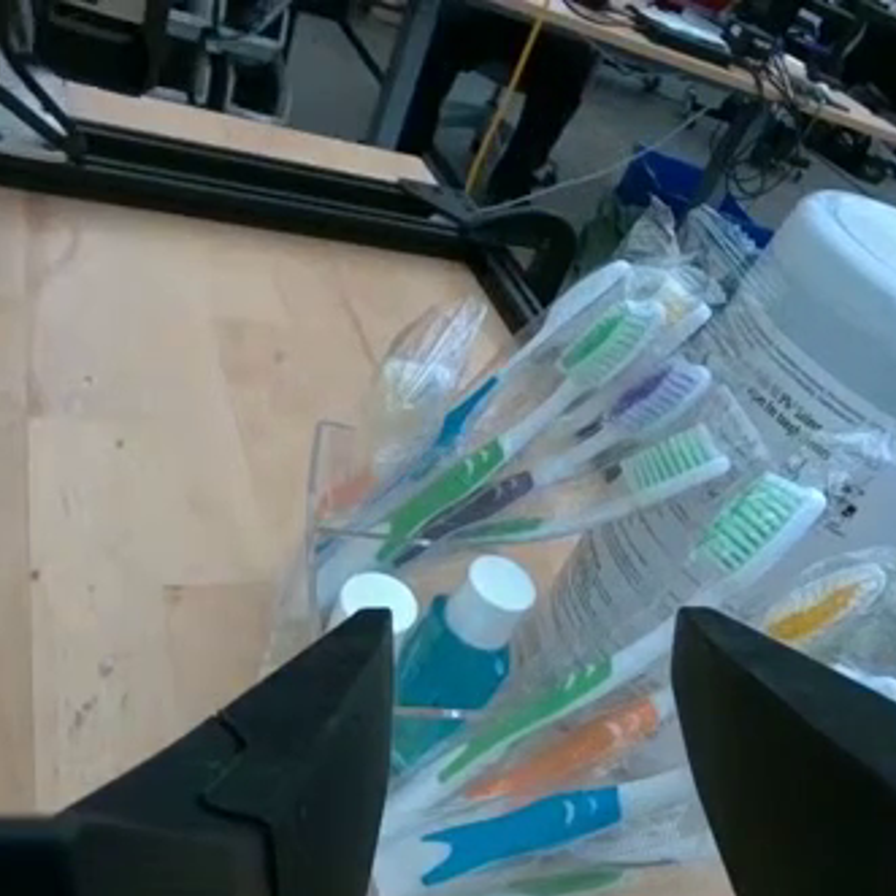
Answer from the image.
**Question:** From the fingertips, how would one move along the gripper's axes to arrive at the toothbrush seen at <434, 856> (cm)? A rough figure will do. Tell me briefly.
**Answer:** 1 cm left, 10 cm down and 7 cm forward, relative to the hand.

